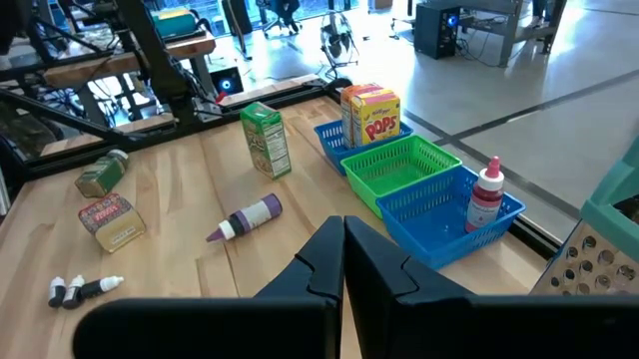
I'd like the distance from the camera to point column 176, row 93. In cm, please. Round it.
71 cm
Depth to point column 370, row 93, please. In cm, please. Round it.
54 cm
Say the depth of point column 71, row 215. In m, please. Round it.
0.58 m
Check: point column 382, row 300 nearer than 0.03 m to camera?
no
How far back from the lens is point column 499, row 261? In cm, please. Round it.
40 cm
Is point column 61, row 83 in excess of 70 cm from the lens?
yes
